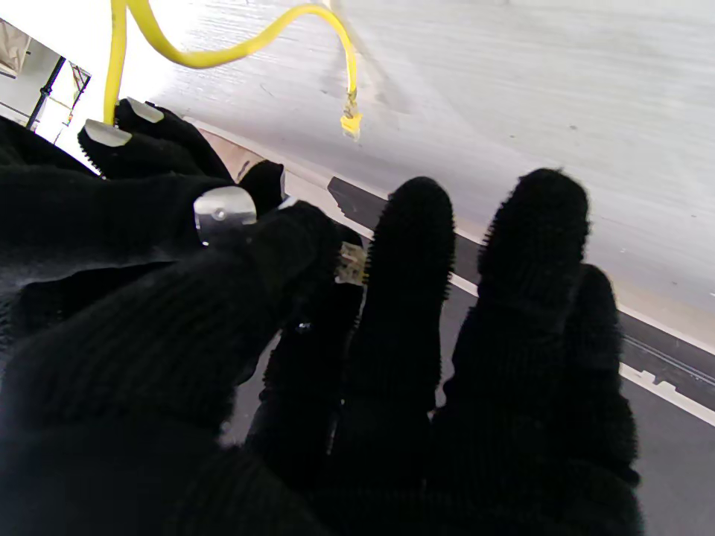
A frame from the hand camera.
### how far apart pixel (427, 243) and pixel (309, 79)
I need it in millimeters. Roughly is fine.
About 248 mm.

### how far apart pixel (487, 49) and pixel (383, 199)
I need it in millimeters. Roughly is fine.
About 409 mm.

### how far apart pixel (561, 65) and pixel (646, 366)
I need it in millimeters. Roughly is fine.
About 378 mm.

### Check whether the distance from the camera to pixel (561, 65) is below 200 mm.
Yes.

### How much extra distance from the camera does pixel (309, 79) have compared with pixel (487, 49) in millimeters? Roughly is fine.
About 119 mm.

